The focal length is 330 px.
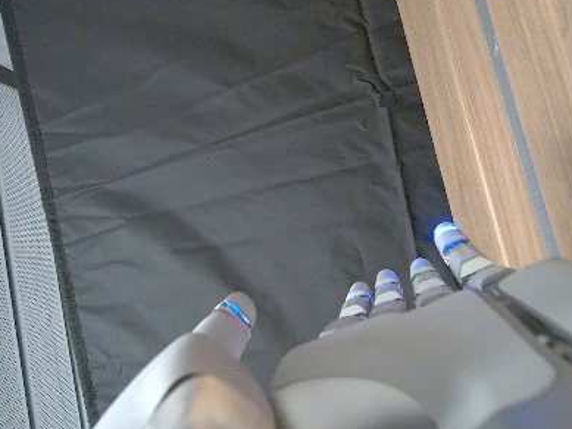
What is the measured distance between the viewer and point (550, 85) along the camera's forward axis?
190 millimetres

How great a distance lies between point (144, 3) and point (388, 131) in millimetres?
560

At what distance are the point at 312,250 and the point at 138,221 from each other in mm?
382

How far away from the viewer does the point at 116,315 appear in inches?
28.98

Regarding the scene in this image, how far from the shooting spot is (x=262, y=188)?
64.6cm

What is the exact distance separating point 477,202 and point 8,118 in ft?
6.096

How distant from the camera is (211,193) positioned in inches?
26.68

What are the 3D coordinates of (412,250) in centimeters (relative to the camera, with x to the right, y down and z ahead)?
(22.5, 5.9, 55.8)

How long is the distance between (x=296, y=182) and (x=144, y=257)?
1.187 feet

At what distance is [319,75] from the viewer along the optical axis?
0.615 metres

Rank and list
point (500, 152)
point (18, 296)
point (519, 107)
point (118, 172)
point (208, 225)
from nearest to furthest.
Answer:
point (519, 107), point (500, 152), point (208, 225), point (118, 172), point (18, 296)

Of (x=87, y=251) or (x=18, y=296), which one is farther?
(x=18, y=296)

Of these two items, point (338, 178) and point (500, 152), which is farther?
point (338, 178)

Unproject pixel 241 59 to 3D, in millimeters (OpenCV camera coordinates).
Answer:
(-82, -275, 660)

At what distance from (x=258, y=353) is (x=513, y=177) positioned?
1.742 feet

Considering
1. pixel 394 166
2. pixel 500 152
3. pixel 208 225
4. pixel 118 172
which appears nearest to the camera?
pixel 500 152

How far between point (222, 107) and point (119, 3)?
315mm

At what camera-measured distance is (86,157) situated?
0.764 meters

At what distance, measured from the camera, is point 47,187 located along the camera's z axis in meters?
0.794

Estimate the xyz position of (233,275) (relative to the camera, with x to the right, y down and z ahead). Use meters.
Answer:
(-0.104, 0.114, 0.661)

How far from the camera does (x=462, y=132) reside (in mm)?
365

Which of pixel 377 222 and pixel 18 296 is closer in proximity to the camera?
pixel 377 222

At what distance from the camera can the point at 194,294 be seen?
0.683 m
